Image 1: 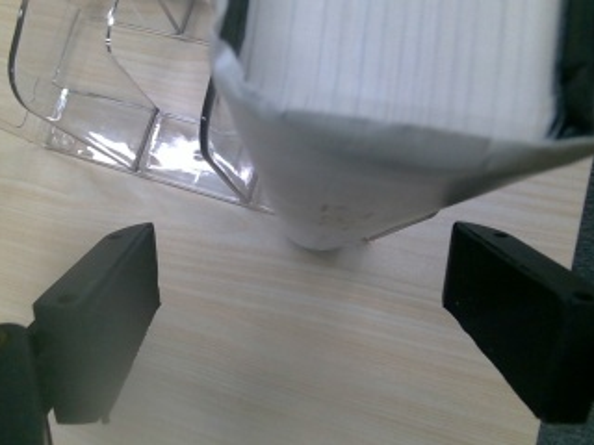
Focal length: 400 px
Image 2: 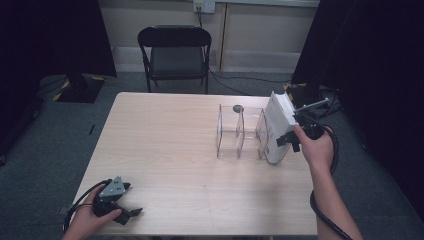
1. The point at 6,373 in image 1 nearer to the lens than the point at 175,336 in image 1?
Yep.
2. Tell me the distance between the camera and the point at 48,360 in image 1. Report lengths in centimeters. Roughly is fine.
~6cm.
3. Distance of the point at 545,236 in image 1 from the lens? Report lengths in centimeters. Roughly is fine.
~25cm.
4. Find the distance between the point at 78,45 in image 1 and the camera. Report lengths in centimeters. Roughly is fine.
~19cm.
